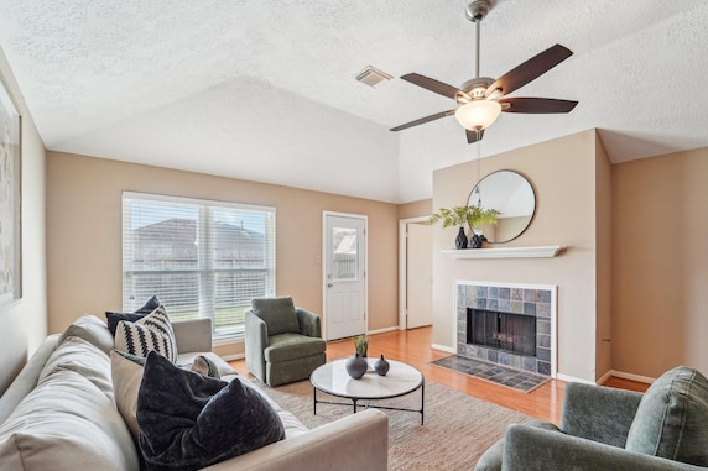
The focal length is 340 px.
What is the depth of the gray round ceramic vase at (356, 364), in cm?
260.7
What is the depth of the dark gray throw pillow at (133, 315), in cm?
239.8
